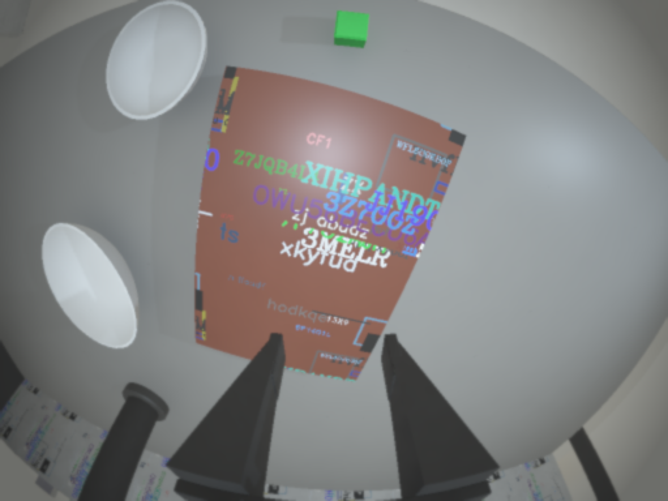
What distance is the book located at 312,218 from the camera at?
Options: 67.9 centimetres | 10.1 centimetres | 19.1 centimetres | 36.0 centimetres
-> 19.1 centimetres
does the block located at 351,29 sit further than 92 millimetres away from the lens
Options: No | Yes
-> Yes
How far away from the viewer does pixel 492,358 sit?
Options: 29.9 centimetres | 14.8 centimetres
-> 29.9 centimetres
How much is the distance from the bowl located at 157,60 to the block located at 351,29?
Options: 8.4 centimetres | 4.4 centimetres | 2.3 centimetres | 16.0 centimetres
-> 16.0 centimetres
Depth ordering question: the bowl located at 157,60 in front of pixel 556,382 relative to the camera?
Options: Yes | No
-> Yes
